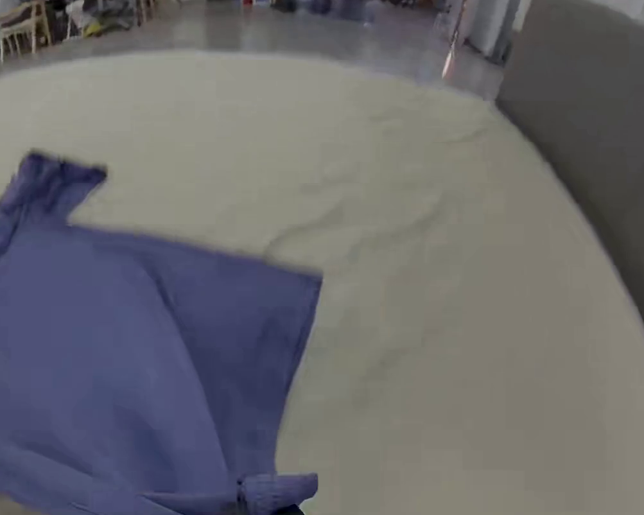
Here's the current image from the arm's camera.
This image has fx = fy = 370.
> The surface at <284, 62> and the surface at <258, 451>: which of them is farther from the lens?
surface at <284, 62>
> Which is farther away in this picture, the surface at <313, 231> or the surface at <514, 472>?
surface at <313, 231>
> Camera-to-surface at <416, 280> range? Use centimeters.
44.8
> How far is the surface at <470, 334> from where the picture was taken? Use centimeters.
40.6
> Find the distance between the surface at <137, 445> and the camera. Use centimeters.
23.4
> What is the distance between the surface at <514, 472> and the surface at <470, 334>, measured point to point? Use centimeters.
16.3
